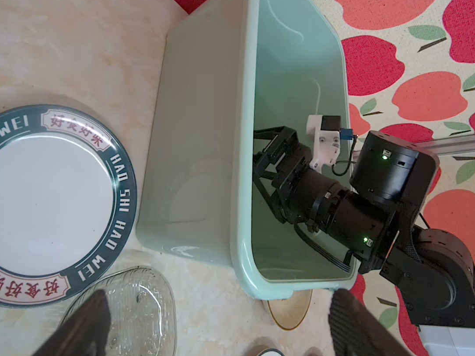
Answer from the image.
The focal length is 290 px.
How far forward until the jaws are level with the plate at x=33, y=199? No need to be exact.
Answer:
175 mm
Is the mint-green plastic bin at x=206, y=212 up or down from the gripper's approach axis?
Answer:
Down
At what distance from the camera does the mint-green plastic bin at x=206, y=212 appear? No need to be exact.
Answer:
287 mm
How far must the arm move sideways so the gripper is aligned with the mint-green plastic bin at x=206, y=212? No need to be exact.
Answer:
Left 12 mm
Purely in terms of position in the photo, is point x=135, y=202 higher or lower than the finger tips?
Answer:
Higher
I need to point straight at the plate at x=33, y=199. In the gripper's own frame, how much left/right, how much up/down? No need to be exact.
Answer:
Left 184 mm, down 97 mm
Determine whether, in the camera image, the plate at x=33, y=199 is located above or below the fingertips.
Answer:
Above
